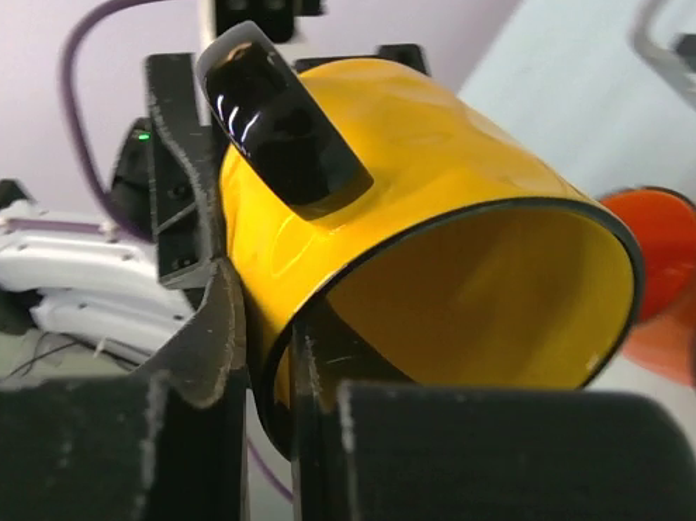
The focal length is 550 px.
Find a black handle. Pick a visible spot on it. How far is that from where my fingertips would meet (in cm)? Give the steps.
Where the fingertips would meet: at (275, 277), depth ≈ 14.9 cm
Black handle: at (272, 120), depth ≈ 9.7 cm
Forward = object depth - fingertip depth = 9.7 - 14.9 = -5.2 cm
Right of the fingertips ≈ 0.0 cm
Down from the fingertips ≈ -3.4 cm
Straight-line distance = sqrt(forward^2 + right^2 + down^2) = sqrt((-5.2)^2 + 0.0^2 + (-3.4)^2) = 6.2 cm
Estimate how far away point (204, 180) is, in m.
0.175
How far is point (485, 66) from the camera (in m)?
0.681
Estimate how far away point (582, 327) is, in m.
0.136
